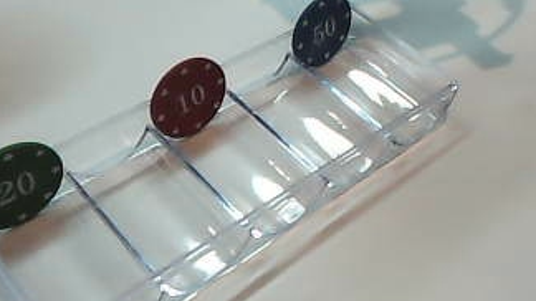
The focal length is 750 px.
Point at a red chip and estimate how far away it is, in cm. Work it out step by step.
Position in the image: (191, 91)
Opposite edges: (156, 128), (218, 66)
Apparent size = √((218 − 156)² + (128 − 66)²) = 88 px
Physical size ≈ 3.7 cm
Distance = focal length × physical size / apparent size = 750 × 3.7 / 88 = 31.5 cm
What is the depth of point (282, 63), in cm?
37.5
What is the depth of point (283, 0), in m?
0.415
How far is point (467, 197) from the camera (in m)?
0.327
